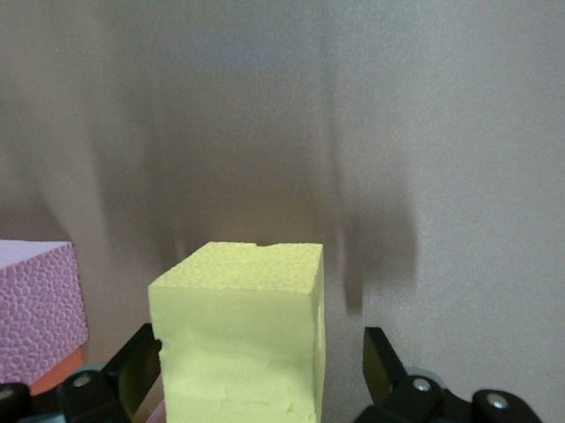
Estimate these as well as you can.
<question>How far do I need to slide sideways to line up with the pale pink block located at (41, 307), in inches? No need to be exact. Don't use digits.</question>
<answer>four inches left</answer>
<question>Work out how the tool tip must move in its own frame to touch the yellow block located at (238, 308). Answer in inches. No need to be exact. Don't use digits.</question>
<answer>zero inches left, one inch up, two inches back</answer>
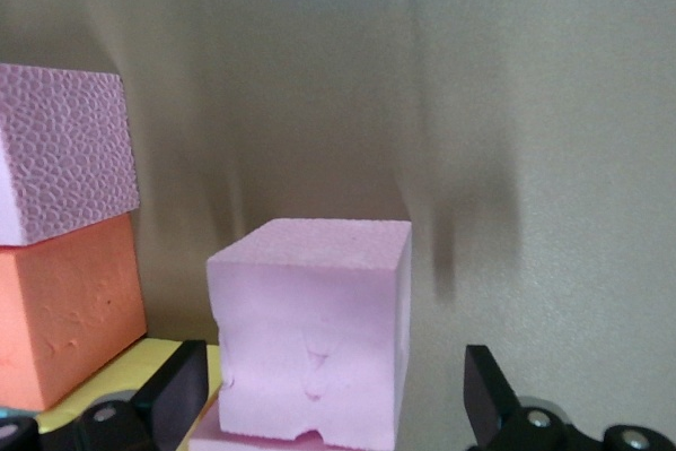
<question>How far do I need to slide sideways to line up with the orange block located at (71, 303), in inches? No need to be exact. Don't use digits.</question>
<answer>four inches left</answer>
